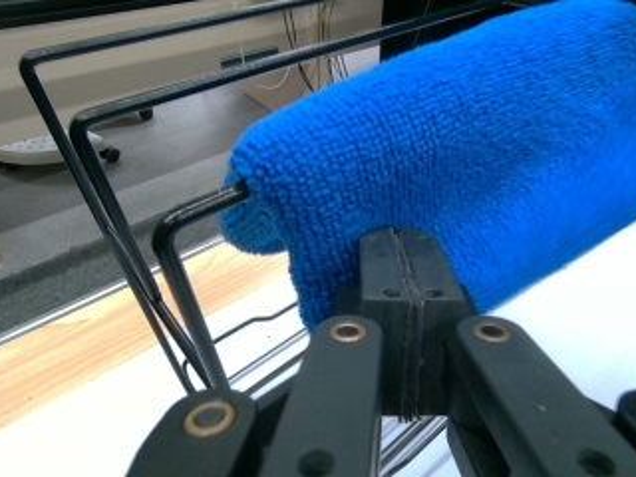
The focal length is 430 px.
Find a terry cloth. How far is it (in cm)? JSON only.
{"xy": [509, 142], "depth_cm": 13.5}
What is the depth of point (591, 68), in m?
0.141
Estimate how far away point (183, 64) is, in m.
1.293
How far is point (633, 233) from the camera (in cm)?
49.3
